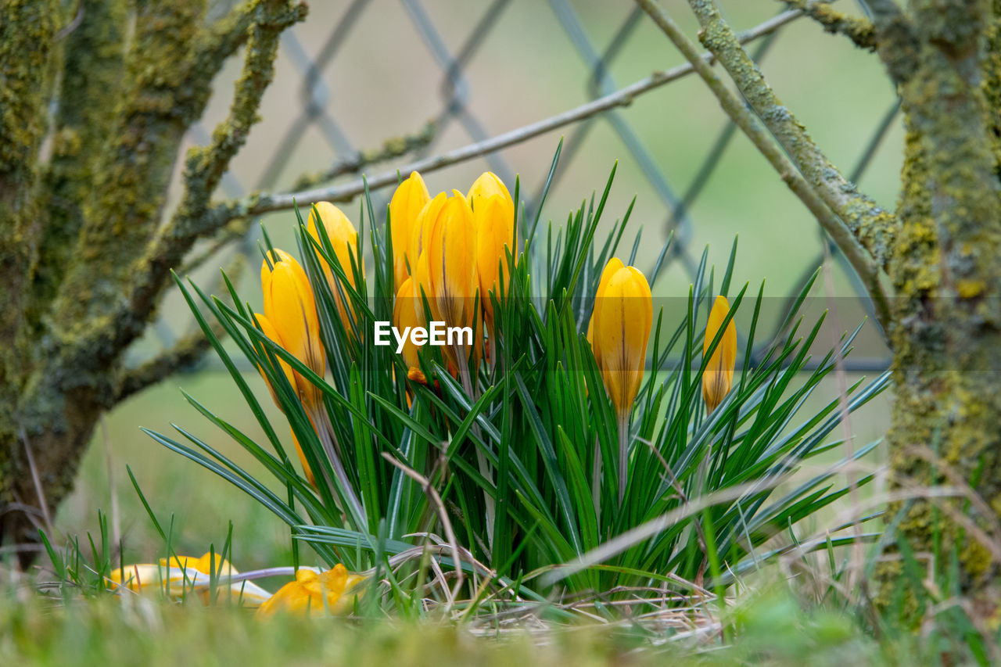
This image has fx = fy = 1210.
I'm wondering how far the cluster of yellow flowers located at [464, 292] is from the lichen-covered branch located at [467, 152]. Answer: Approx. 4.1 in.
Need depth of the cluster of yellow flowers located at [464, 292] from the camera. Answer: Approx. 11.6 in.
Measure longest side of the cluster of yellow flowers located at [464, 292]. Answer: Approx. 4.6 in.
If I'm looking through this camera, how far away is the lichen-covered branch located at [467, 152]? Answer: Approx. 15.2 in.
